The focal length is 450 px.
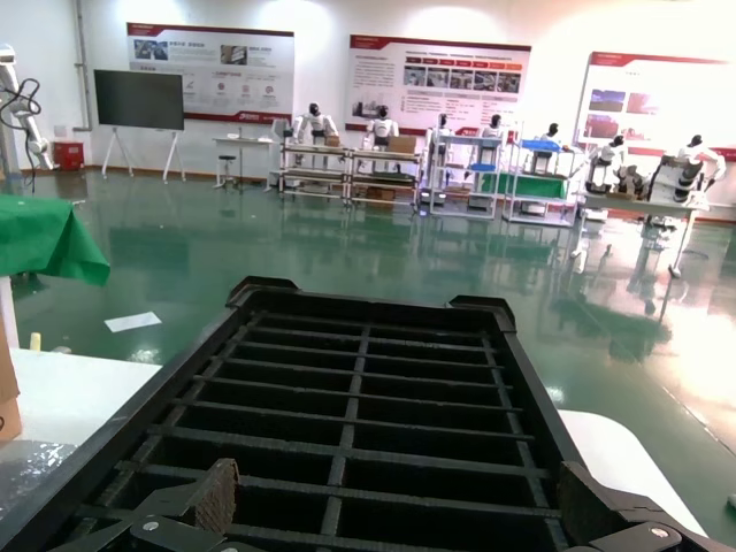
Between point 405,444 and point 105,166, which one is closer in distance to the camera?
point 405,444

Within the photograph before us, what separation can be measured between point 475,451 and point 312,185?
6.356 m

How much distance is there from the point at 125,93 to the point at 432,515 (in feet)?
24.190

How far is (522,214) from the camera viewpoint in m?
6.315

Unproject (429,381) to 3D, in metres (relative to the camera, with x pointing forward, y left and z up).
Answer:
(0.433, -0.057, -0.098)

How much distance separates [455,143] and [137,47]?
4728 millimetres

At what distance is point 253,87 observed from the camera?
6.436 metres

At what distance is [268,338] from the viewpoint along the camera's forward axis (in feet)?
1.707

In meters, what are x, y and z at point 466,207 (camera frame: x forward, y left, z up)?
(6.280, -1.334, 0.994)

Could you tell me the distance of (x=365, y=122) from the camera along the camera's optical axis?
6.427m

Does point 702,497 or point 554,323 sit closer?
point 702,497

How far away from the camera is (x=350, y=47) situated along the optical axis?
20.395ft

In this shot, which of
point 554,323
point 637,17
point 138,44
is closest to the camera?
point 554,323

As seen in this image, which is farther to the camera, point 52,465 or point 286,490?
point 52,465

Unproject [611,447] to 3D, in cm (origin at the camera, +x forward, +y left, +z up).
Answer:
(54.6, -29.4, -20.7)

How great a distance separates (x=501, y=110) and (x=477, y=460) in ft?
21.408

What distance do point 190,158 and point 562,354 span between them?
6.006 metres

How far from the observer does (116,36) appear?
20.733 ft

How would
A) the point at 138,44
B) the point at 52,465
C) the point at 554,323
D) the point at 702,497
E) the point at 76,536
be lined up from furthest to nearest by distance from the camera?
the point at 138,44
the point at 554,323
the point at 702,497
the point at 52,465
the point at 76,536

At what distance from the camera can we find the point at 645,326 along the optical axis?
3.094 meters

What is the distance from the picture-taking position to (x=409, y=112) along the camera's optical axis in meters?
6.320

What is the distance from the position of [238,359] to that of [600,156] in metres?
5.968

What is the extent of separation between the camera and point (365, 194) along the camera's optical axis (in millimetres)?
6280
